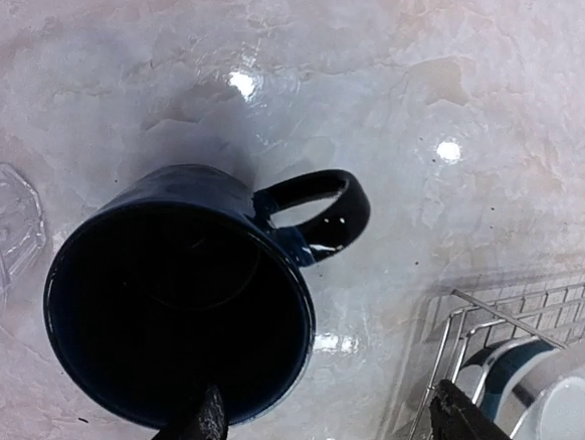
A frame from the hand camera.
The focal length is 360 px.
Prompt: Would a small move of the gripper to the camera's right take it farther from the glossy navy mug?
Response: Yes.

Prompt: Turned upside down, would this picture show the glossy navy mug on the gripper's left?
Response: No.

